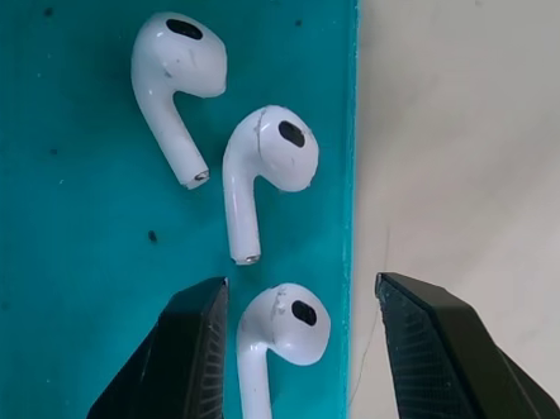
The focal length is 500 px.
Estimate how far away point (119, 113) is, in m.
0.117
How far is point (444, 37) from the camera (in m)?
0.132
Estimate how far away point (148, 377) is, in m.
0.068
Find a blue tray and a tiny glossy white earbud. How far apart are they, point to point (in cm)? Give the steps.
Blue tray: at (72, 203), depth ≈ 11.7 cm
Tiny glossy white earbud: at (180, 57), depth ≈ 10.6 cm
Difference across the image ≈ 4.0 cm
Depth difference = 11.7 - 10.6 = 1.1 cm
Distance = √(difference across the image² + depth difference²) = √(4.0² + 1.1²) = 4.1 cm
